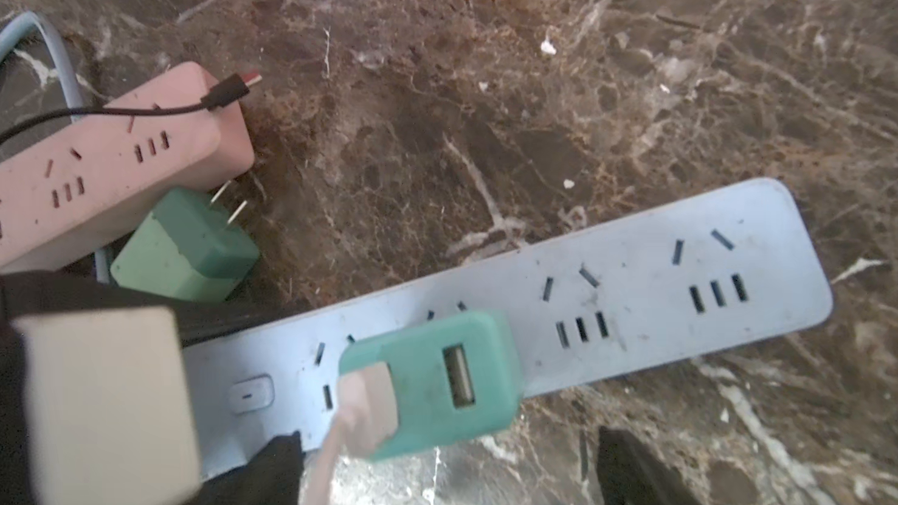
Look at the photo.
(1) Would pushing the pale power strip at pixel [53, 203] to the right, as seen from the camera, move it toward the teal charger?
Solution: yes
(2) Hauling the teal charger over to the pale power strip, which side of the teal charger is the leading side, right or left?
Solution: left
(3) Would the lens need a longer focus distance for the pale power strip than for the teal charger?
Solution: yes
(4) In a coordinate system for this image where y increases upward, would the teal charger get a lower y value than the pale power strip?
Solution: yes
